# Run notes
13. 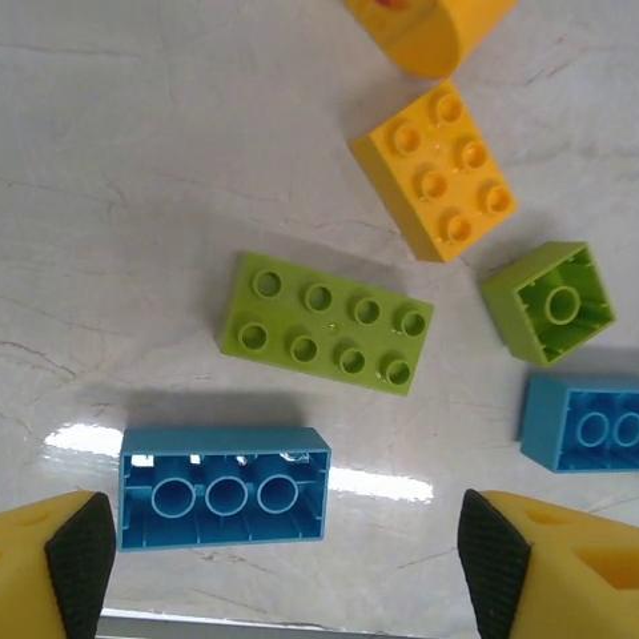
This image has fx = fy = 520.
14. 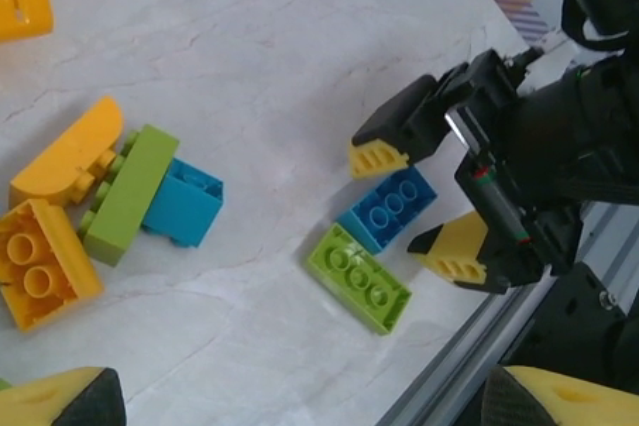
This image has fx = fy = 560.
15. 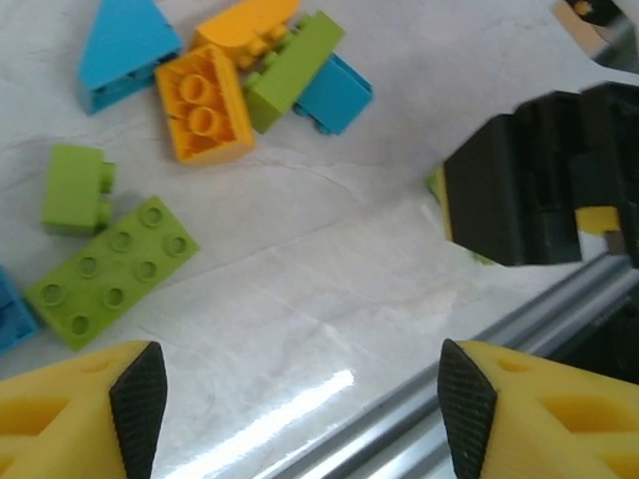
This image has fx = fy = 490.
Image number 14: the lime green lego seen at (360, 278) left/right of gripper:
right
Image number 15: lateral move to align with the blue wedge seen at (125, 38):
left by 7.5 centimetres
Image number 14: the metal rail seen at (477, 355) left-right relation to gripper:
right
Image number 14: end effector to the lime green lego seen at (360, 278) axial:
19.8 centimetres
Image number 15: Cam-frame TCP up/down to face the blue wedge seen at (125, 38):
up
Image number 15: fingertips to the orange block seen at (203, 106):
left by 4.4 centimetres, up by 0.5 centimetres, forward by 15.0 centimetres
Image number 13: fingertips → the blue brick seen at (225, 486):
7.7 centimetres
